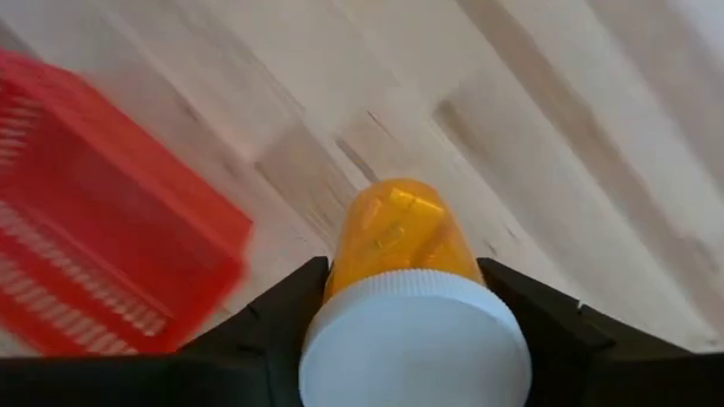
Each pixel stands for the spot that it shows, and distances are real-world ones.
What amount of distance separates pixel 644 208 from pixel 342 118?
16.8 cm

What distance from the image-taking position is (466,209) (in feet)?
0.687

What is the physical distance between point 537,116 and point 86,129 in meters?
0.209

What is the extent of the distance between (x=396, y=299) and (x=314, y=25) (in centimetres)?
16.6

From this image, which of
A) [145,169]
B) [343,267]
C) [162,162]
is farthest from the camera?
[162,162]

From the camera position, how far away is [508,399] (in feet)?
0.237

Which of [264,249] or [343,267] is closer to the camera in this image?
[343,267]

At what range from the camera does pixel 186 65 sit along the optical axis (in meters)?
0.202

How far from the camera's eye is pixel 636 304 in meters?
0.216

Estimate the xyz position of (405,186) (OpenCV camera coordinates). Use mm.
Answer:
(14, -5, 121)

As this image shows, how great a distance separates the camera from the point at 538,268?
8.48 inches

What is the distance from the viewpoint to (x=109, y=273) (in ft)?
0.773

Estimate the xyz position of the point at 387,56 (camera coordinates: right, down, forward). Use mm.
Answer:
(13, -74, 191)

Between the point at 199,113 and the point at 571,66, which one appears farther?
the point at 199,113

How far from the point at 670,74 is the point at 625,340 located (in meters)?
0.182

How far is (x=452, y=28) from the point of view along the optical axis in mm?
185

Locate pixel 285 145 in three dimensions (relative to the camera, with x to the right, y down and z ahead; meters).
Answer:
(-0.041, -0.031, 0.209)

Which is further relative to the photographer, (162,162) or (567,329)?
(162,162)

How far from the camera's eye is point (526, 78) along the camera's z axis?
188mm

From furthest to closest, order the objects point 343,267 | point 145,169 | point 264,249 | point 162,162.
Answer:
point 264,249 → point 162,162 → point 145,169 → point 343,267

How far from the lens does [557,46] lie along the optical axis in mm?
183

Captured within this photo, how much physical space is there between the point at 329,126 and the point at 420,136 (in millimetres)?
48

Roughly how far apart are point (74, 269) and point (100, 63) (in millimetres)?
122
